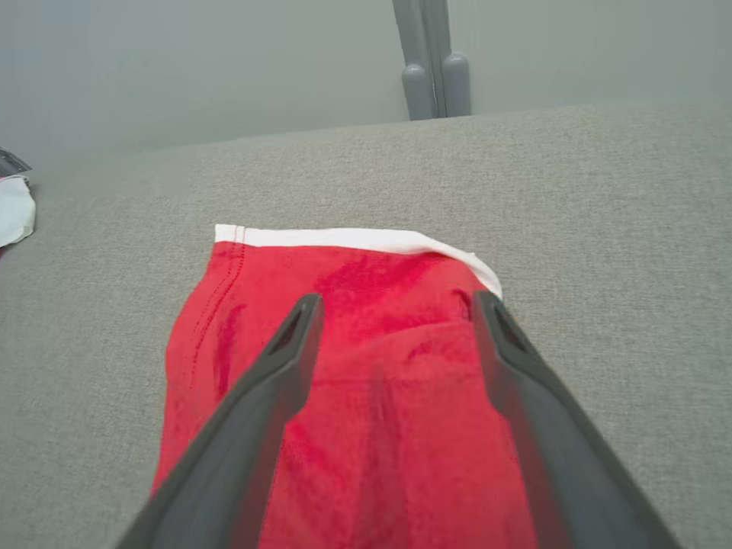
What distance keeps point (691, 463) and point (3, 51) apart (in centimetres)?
105.5

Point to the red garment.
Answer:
(383,335)

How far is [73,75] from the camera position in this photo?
2.255 feet

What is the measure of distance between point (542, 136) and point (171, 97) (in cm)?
68.6

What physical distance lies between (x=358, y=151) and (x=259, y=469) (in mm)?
294

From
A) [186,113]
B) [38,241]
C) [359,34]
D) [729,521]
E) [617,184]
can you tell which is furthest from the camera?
[186,113]

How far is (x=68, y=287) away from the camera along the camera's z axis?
1.041 ft

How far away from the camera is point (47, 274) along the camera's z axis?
13.28 inches

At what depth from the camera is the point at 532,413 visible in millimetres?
71

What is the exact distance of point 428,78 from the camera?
1.964 ft

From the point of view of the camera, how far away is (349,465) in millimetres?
177

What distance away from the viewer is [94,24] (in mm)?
600

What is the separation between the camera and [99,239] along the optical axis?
0.343 m

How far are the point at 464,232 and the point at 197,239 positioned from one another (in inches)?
8.17

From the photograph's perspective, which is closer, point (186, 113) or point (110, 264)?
point (110, 264)

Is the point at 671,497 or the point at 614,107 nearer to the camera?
the point at 671,497

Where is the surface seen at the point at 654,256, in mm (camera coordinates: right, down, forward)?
(161, -10, 201)

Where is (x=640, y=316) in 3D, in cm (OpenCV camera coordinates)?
(14.1, 2.2, 18.6)
